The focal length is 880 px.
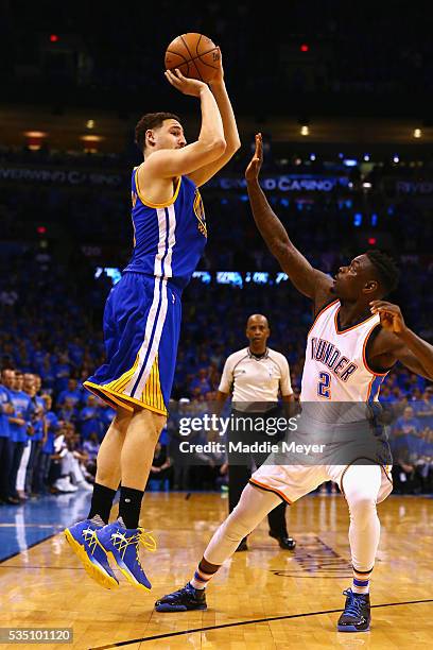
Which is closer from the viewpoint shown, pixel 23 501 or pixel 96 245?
pixel 23 501

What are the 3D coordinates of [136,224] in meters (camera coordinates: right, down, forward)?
(-0.43, -0.54, 4.79)

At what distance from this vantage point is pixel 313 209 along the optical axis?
29.3 m

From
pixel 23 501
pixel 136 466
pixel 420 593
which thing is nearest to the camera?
pixel 136 466

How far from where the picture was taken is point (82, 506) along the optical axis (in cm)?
1241

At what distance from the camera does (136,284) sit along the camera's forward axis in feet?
15.1

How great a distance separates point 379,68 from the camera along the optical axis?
3103cm

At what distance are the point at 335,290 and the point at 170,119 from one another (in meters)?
1.34

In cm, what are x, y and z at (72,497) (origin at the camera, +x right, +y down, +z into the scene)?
(-231, 278, 1423)

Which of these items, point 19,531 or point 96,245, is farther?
point 96,245

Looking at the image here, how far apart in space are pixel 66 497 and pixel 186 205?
1033 centimetres

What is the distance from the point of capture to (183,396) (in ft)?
61.2

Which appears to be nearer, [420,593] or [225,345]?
[420,593]

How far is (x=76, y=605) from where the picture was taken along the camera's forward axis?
5.05 meters

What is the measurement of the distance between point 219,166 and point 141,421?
1.60m

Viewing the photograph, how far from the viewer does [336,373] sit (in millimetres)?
4922

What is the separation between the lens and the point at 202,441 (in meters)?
16.6

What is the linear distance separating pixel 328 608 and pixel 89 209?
25.0m

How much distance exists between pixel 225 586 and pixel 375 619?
132 centimetres

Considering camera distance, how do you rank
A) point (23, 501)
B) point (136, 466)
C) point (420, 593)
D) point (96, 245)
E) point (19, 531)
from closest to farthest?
1. point (136, 466)
2. point (420, 593)
3. point (19, 531)
4. point (23, 501)
5. point (96, 245)

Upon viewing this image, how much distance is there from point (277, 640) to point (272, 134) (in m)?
29.6

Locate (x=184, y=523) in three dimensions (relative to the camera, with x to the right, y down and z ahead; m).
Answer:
(-0.39, 2.36, 10.52)

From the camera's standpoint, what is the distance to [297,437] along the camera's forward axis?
502 cm
